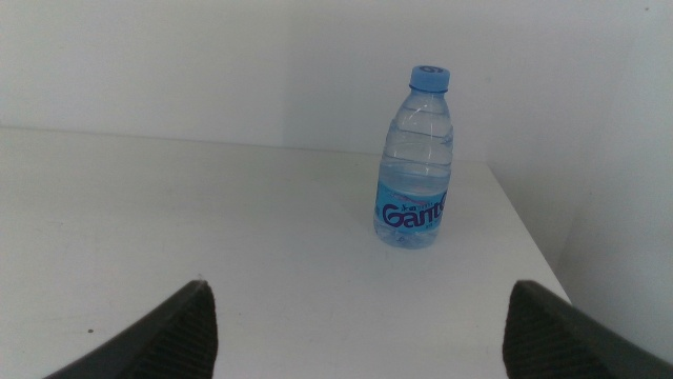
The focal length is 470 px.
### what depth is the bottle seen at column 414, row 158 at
It's 40.7 cm away.

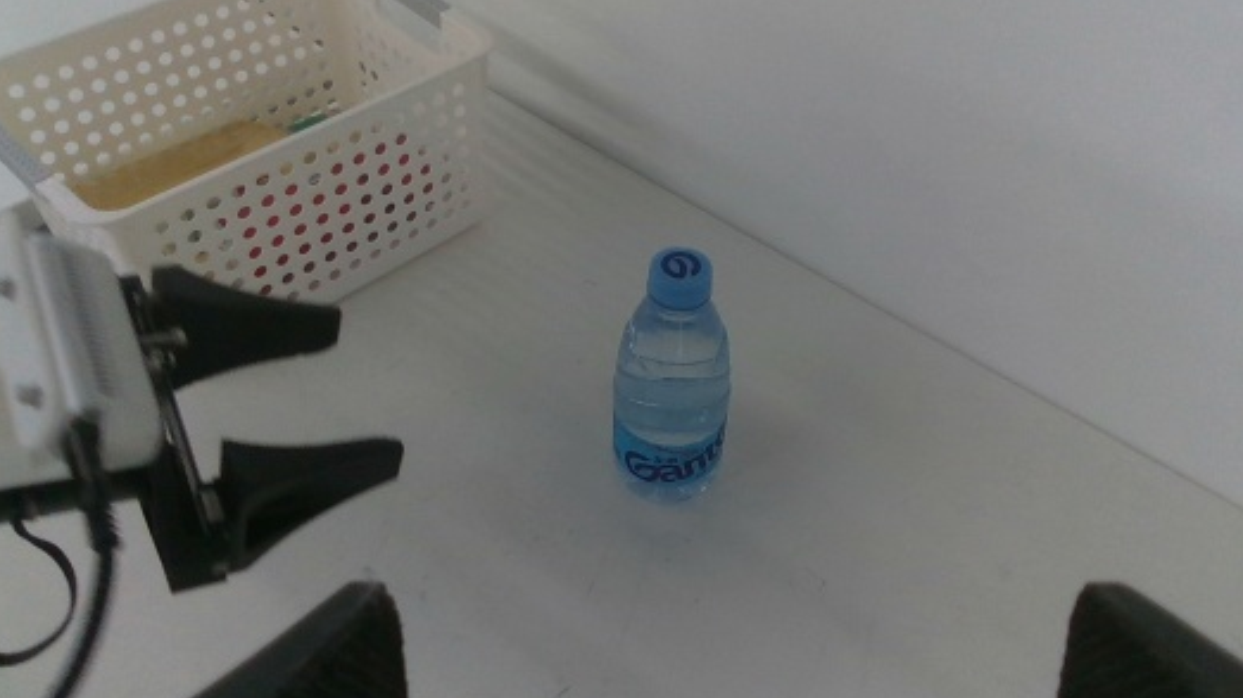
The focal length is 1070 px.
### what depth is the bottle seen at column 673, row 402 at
It's 56.0 cm away.

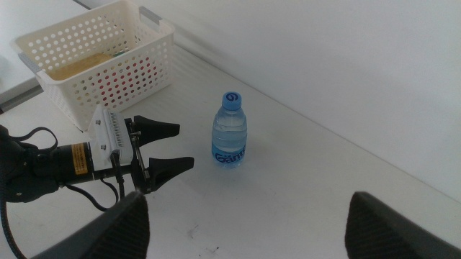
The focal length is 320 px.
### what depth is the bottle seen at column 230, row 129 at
It's 55.0 cm away.

